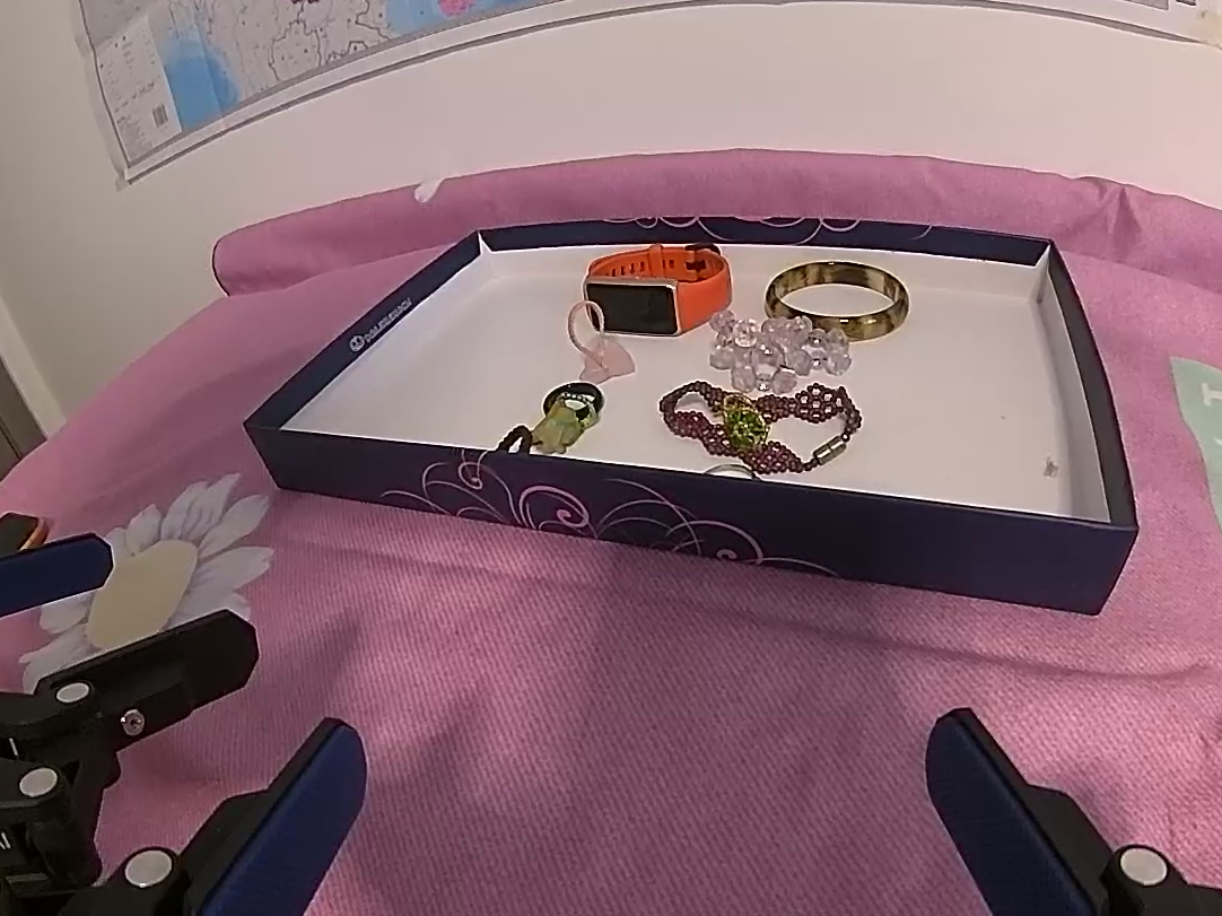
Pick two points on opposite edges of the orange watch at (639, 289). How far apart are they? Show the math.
Physical size ≈ 6.3 cm
Opposite edges: (583, 289), (731, 289)
Size in the image = 731 - 583 = 148 px
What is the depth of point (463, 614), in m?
0.19
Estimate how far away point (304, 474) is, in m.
0.24
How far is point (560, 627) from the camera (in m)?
0.18
